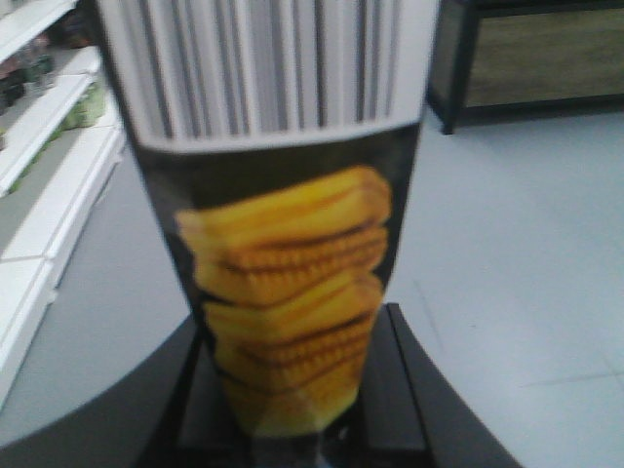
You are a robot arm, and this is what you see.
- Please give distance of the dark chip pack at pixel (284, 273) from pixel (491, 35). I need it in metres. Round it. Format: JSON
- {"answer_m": 2.3}
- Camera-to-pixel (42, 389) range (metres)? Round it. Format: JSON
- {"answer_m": 1.2}
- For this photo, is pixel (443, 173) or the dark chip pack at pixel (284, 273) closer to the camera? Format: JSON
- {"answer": "dark chip pack at pixel (284, 273)"}
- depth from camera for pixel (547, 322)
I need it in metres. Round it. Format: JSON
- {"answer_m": 1.3}
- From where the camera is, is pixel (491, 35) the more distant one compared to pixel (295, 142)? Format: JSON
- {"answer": true}
